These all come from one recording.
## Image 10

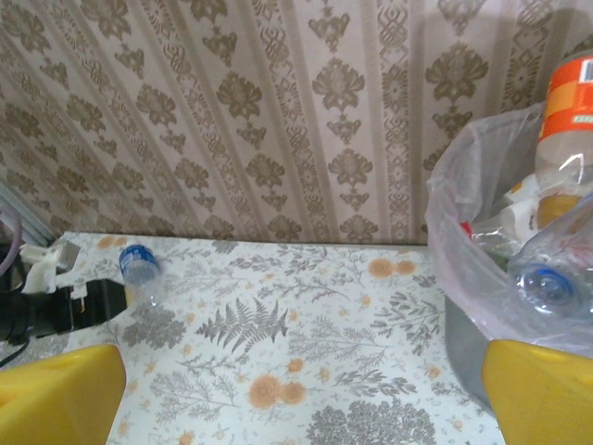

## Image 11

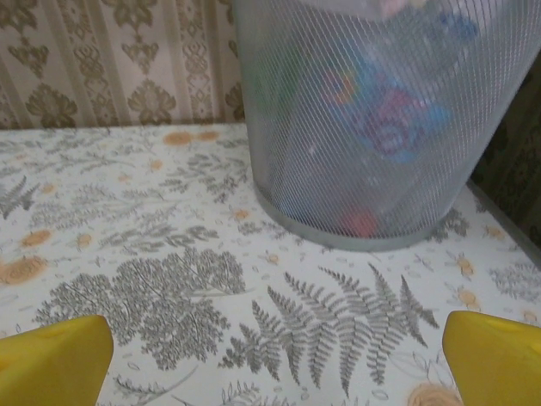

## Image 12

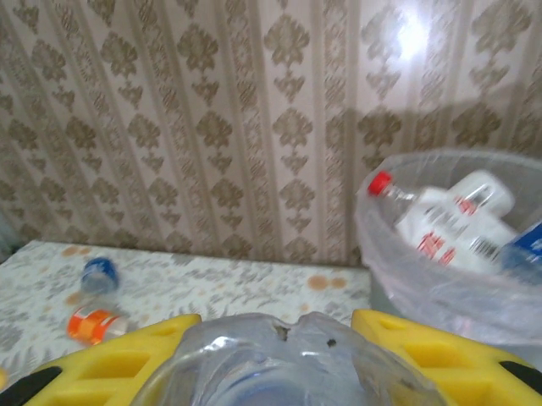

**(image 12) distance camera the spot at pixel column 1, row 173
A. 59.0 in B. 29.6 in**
B

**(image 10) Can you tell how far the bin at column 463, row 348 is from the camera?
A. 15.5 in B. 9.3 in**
A

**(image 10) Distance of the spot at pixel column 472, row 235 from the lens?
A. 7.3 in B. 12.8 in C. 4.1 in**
B

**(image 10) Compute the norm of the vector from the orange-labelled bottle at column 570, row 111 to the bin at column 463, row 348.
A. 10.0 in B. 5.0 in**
A

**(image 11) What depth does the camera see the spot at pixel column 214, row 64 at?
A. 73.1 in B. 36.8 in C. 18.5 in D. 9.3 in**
C

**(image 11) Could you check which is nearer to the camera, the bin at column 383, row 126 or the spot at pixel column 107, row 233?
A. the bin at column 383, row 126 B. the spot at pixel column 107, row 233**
A

